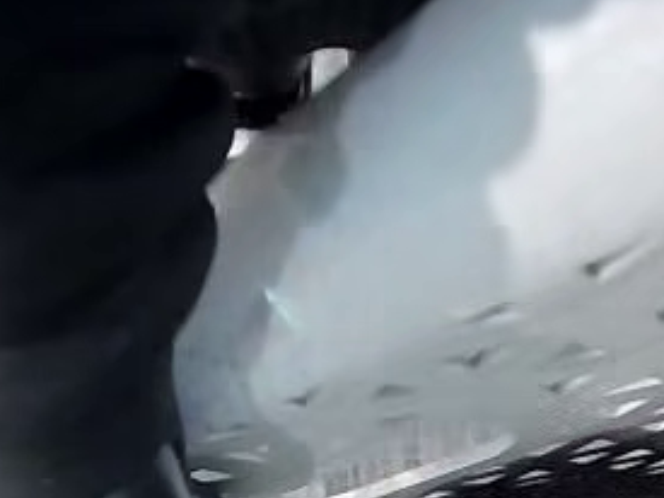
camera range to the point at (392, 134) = 6.4 centimeters
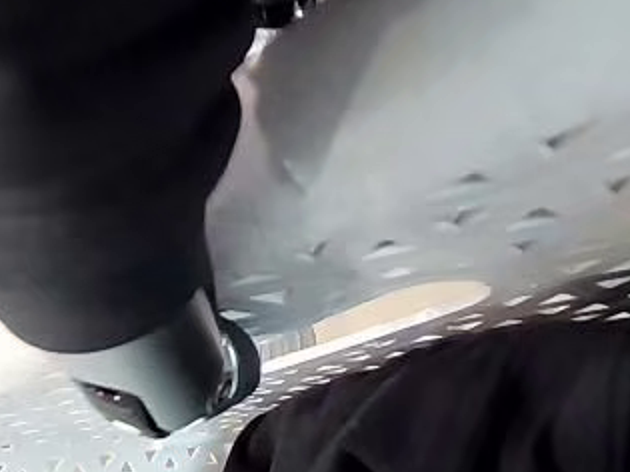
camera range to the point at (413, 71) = 6.5 centimeters
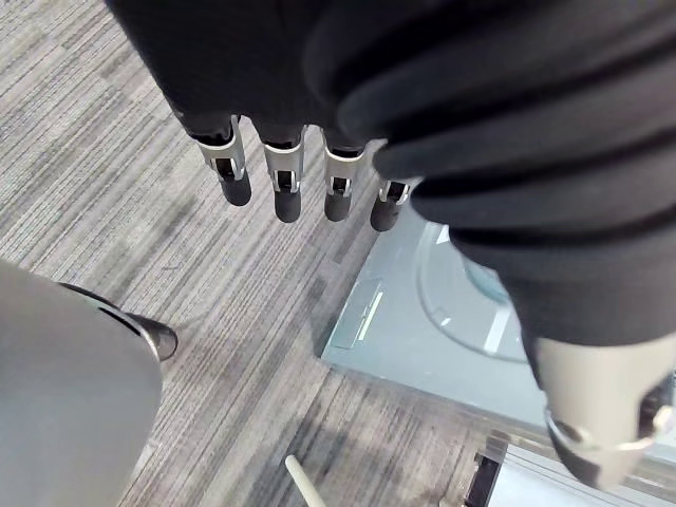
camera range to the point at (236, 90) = 6.9 centimeters
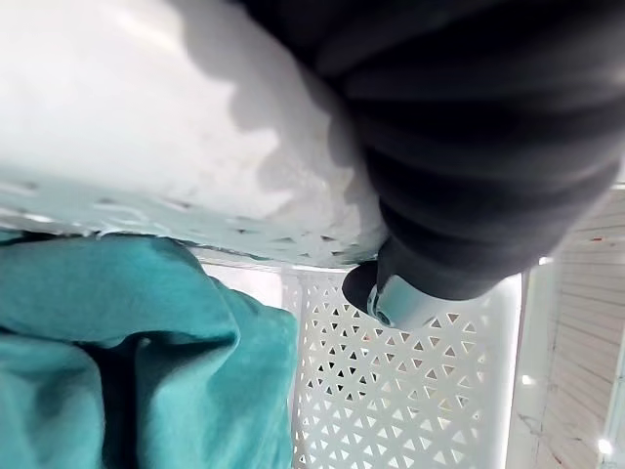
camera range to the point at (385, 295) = 9.4 centimeters
